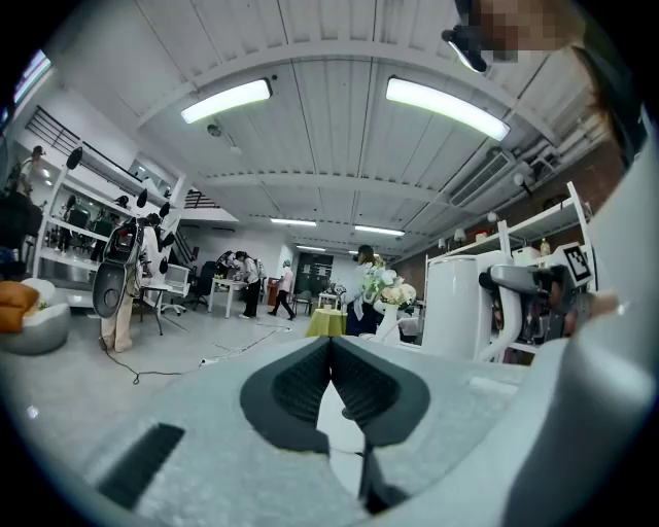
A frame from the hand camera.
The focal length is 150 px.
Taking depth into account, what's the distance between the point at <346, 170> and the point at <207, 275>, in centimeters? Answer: about 361.0 cm
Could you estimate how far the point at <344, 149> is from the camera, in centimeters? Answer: about 196.9 cm
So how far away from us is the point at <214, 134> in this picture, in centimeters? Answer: about 131.5 cm
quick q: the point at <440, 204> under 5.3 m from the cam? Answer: yes
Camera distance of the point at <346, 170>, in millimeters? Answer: about 2387 mm
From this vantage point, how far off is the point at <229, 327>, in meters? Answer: about 2.299 m
